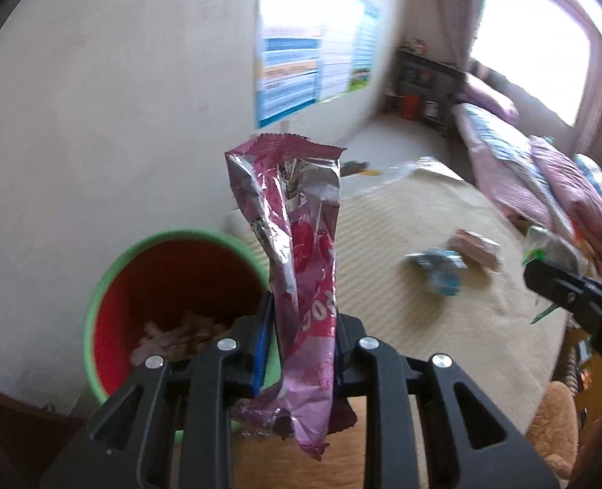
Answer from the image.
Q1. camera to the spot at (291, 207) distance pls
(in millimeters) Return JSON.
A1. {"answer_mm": 114}

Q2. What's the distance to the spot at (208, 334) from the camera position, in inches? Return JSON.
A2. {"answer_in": 13}

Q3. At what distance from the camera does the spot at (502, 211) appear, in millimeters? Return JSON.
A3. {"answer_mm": 452}

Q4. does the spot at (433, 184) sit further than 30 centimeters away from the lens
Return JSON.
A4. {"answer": true}

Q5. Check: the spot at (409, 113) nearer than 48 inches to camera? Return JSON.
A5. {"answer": false}

